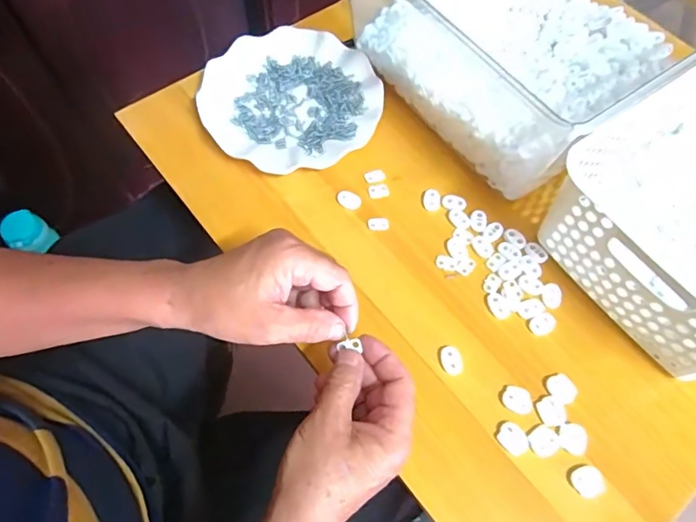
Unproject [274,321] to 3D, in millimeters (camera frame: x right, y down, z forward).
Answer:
(-49, 40, 327)

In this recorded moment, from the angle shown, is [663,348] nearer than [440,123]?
Yes

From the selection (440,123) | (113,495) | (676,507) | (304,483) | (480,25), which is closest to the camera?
(304,483)

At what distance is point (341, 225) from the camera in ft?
1.534

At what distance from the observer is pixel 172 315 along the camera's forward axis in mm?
327

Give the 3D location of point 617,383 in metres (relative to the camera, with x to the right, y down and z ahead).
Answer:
(0.222, 0.101, 0.405)

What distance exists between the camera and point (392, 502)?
468mm

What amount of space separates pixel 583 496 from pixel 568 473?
0.018 meters

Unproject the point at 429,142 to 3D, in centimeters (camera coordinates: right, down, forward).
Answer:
(8.4, -12.2, 50.6)

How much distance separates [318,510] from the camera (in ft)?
0.963

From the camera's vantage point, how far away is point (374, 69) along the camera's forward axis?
529mm

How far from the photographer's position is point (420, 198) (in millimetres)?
481

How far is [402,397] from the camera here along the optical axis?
1.094 ft

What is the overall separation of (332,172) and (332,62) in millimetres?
136

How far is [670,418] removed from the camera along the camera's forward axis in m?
0.391

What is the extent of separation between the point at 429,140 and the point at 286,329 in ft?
0.903

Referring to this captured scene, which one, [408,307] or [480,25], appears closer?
[408,307]

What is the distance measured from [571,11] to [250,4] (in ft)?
1.833

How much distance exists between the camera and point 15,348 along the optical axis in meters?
0.352

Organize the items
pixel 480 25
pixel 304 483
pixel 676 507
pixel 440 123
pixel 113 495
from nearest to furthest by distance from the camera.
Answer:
pixel 304 483
pixel 676 507
pixel 113 495
pixel 440 123
pixel 480 25

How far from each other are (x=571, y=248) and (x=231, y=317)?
28.6 centimetres

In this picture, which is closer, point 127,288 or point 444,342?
point 127,288

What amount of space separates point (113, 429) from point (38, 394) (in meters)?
0.071
